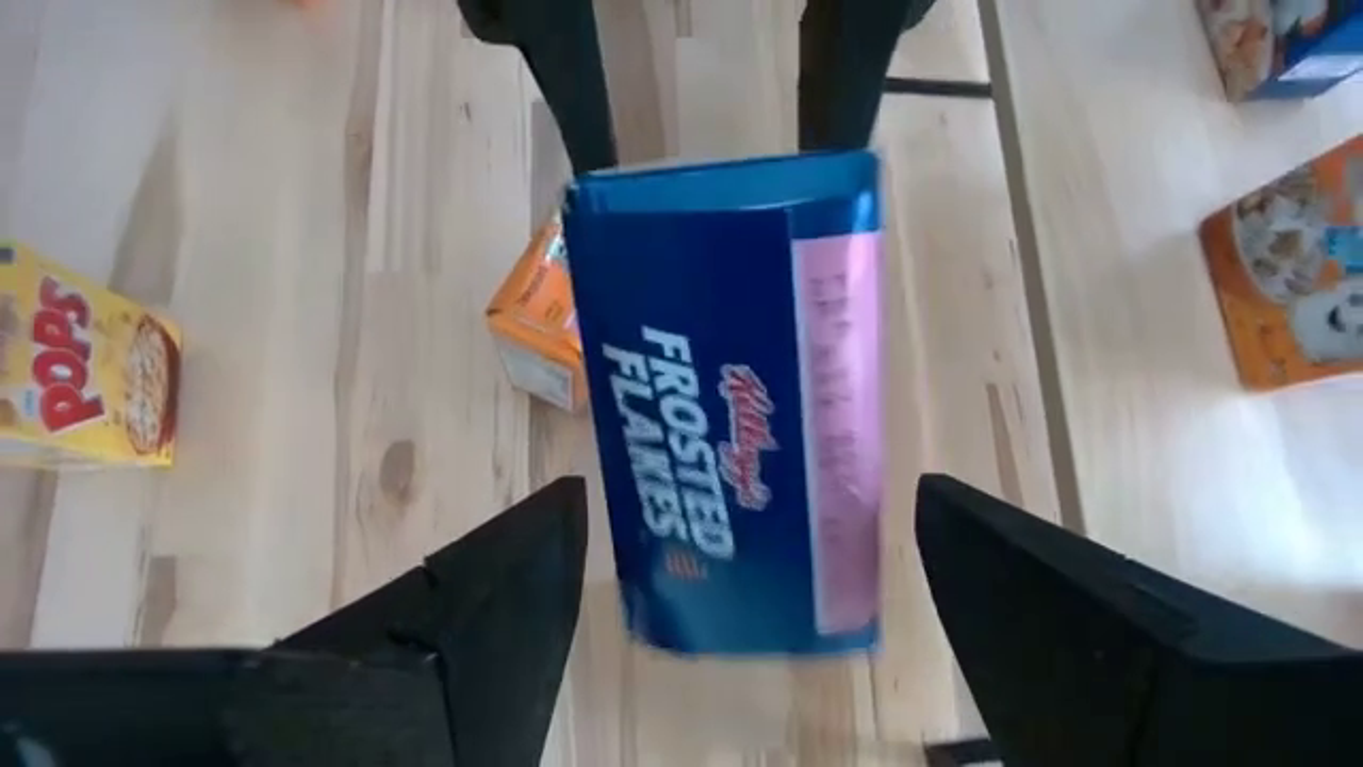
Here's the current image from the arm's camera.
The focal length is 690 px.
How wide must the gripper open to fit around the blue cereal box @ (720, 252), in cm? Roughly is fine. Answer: 4 centimetres
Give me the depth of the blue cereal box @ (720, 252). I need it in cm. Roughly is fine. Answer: 8 centimetres
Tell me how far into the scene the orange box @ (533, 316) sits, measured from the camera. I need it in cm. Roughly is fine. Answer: 25 centimetres
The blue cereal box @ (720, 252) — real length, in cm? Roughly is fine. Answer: 7 centimetres
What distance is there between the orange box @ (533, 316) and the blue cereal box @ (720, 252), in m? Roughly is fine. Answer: 0.18 metres
